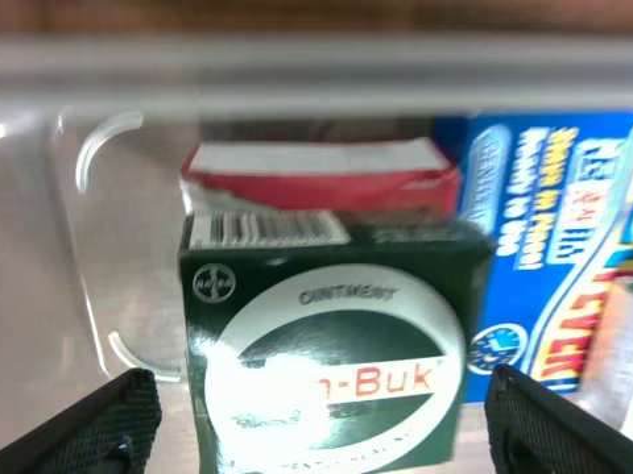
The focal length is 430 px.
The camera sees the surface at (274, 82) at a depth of 13.0 centimetres.
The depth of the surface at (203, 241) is 8.1 centimetres.
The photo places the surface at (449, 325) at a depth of 9.0 centimetres.
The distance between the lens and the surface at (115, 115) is 12.8 centimetres.
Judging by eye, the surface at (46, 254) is 14.2 centimetres from the camera.
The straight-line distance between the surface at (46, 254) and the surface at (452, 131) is 13.5 centimetres.
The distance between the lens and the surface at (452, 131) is 11.6 centimetres.
